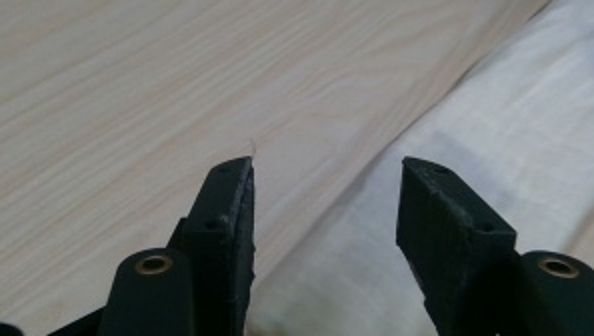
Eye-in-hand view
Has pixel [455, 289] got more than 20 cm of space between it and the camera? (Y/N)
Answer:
N
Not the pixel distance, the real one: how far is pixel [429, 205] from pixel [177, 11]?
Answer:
Approximately 22.0 cm
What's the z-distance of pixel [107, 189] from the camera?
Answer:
Approximately 18.6 cm
